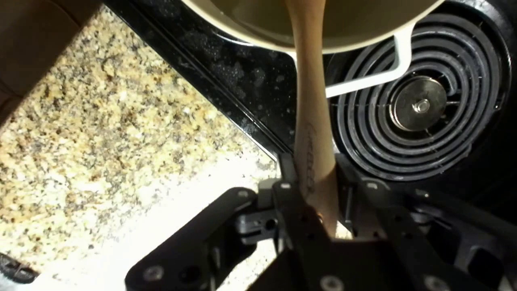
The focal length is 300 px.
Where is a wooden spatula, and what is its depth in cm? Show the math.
Location: (315, 160)
Edge pixels: (296, 119), (329, 117)
Size in the image = sqrt((329 - 296)^2 + (119 - 117)^2) = 33 px
Physical size: about 1.7 cm
Distance from the camera = focal length * physical size / size in the image = 300 * 1.7 / 33 = 15.5 cm
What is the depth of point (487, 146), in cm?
36.5
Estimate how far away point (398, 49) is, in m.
0.21
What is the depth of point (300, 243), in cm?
8.5
